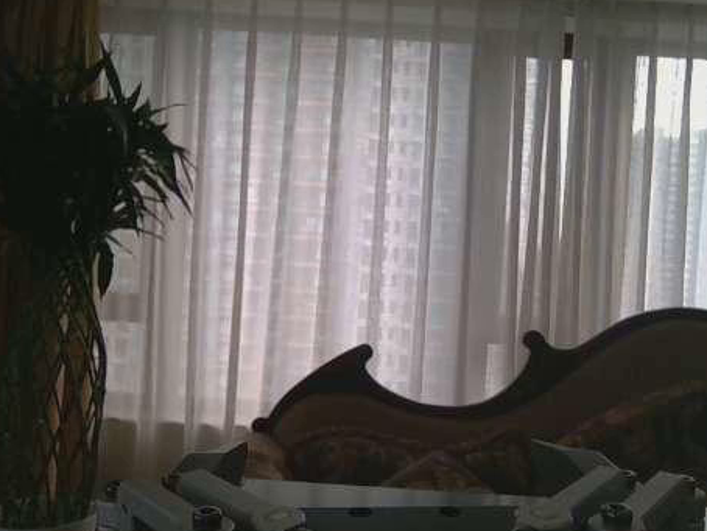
Operator: In this image, which is closer: point (351, 402) or point (383, 355)? Answer in a sentence.
Robot: I'd say point (351, 402).
Operator: Given 5 m, is point (474, 399) nearer the camera than that? Reply YES or NO.
Robot: YES
Operator: Between point (615, 436) and point (472, 231), which is further from where the shot was taken? Answer in a sentence.
Robot: Point (472, 231) is further.
Operator: How far does point (471, 87) lie from the point of view of this shot in m? Tell me briefly.
Robot: About 2.62 m.
Operator: From this vantage point, how far off is point (103, 212) in m? Tell me briefly.
Robot: 1.87 m.
Operator: How far apart, point to point, are point (472, 231) and point (474, 399) in m? Answer in a sentence.
Robot: The distance is about 0.70 m.
Operator: How long would a straight line from point (351, 402) to point (383, 355) be in m? Tell me briefly.
Robot: Somewhere around 0.63 m.
Operator: Now find how far point (471, 87) is from point (615, 436). Answer in m. Answer in a sentence.
Robot: It comes to 1.56 m.
